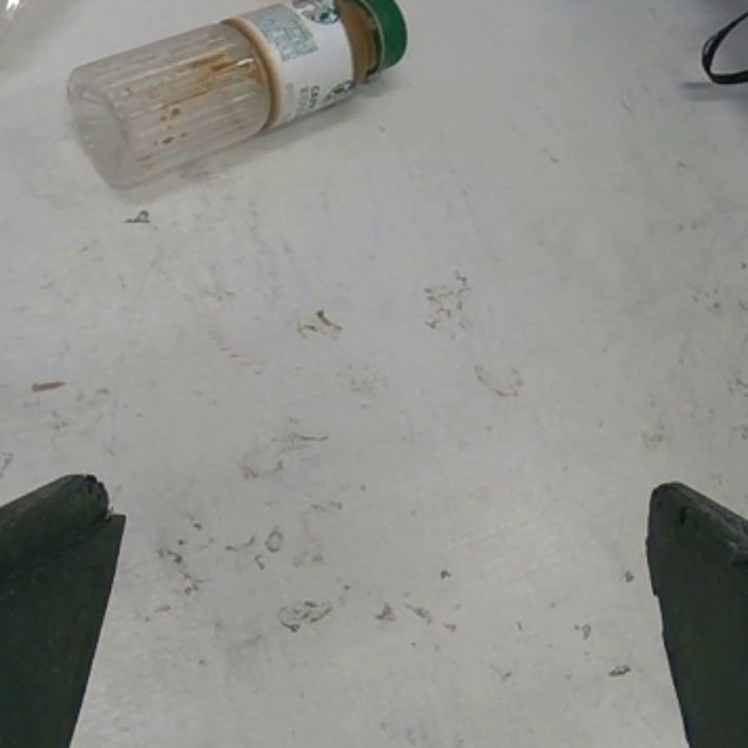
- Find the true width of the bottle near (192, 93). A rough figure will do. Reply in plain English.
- Roughly 5cm.
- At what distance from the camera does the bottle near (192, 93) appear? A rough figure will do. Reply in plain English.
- Approximately 39cm.
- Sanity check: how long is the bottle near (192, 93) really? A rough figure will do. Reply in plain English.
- 17cm or so.
